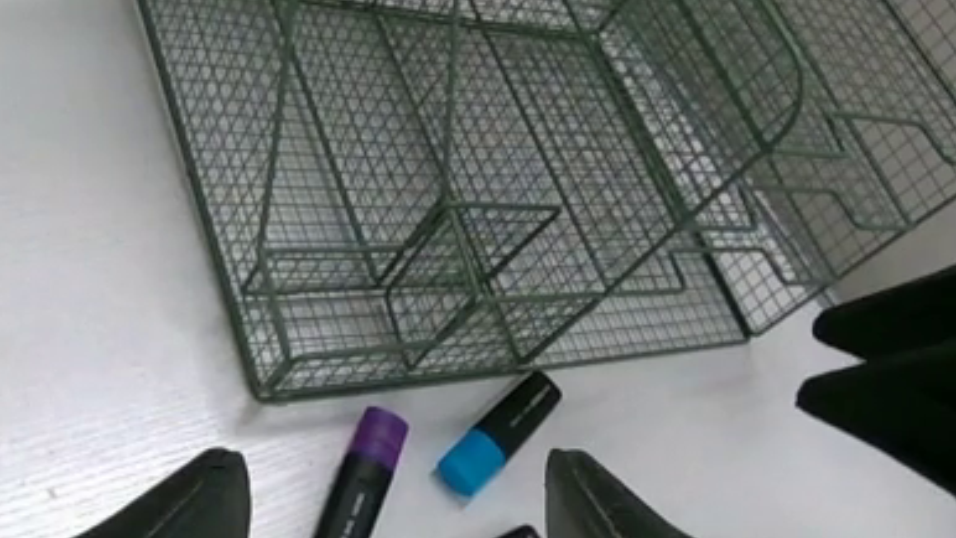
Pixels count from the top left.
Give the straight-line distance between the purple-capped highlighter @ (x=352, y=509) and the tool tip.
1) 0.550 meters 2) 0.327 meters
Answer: 2) 0.327 meters
